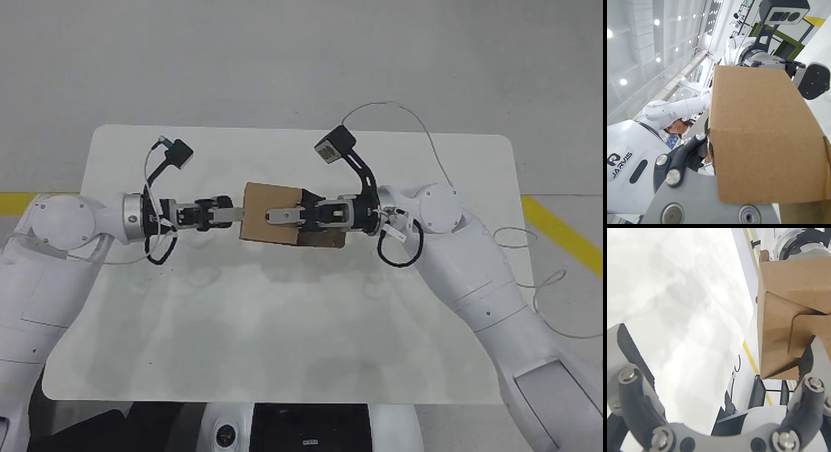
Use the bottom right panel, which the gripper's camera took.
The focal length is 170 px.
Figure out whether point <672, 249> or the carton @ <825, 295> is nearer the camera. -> The carton @ <825, 295>.
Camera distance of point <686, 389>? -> Roughly 34.6 cm.
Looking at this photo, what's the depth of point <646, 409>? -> Roughly 7.1 cm.
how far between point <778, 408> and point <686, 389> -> Roughly 35.2 cm.
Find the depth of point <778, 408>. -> Roughly 54.9 cm.
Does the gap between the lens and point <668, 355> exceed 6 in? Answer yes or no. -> Yes.
